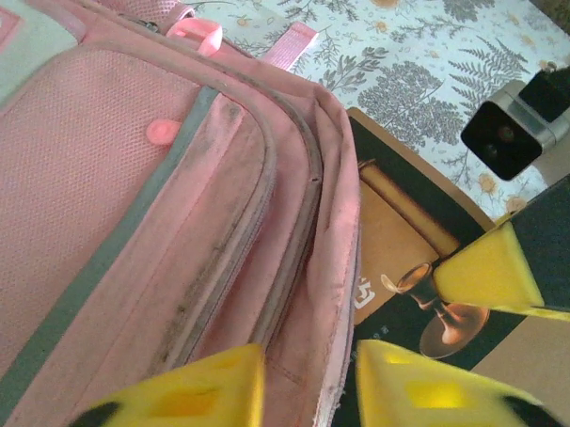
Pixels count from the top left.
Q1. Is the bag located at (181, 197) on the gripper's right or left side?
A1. left

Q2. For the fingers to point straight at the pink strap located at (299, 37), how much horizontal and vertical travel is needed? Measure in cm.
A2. left by 0.8 cm; up by 8.3 cm

